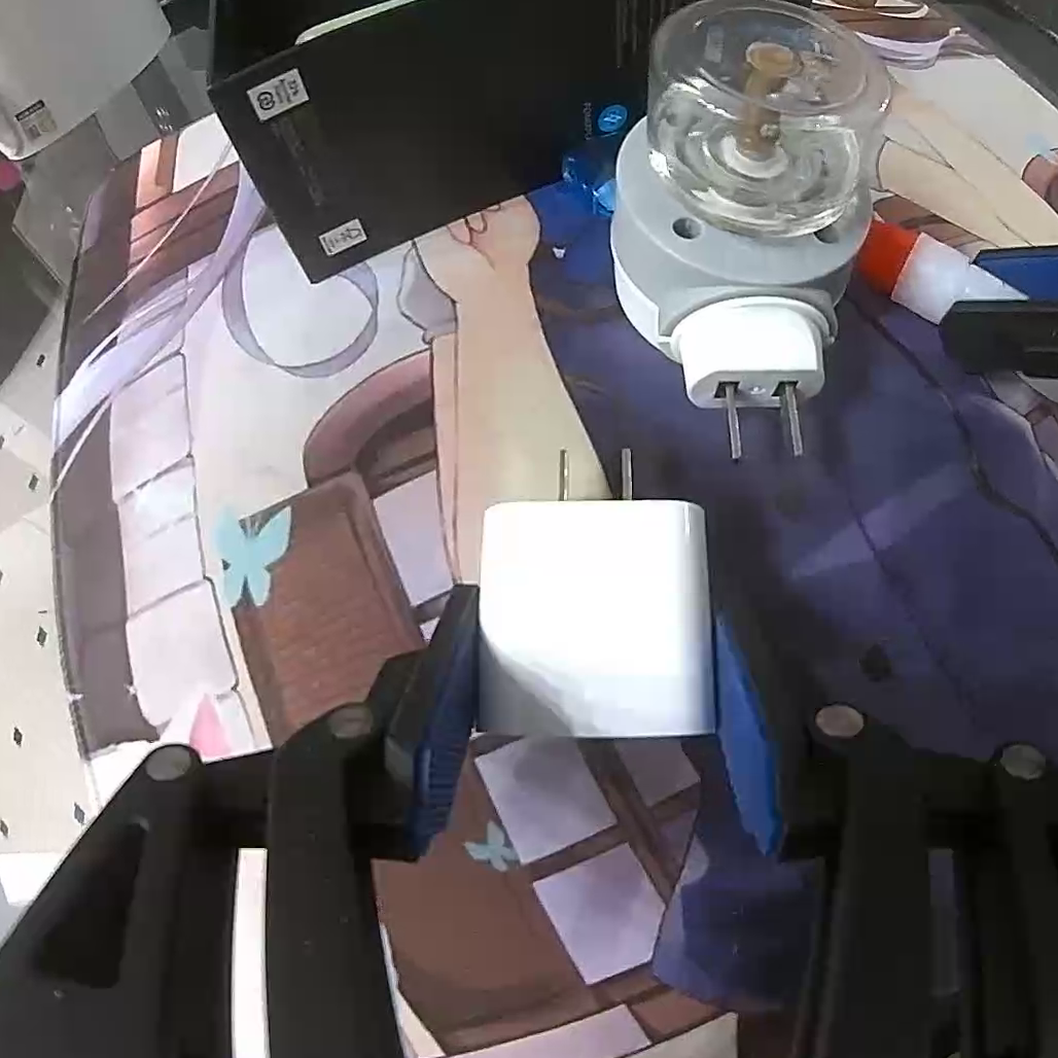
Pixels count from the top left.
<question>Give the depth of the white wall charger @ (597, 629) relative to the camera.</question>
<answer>Around 9.9 centimetres.</answer>
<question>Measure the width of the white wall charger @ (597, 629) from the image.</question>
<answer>Around 3.8 centimetres.</answer>
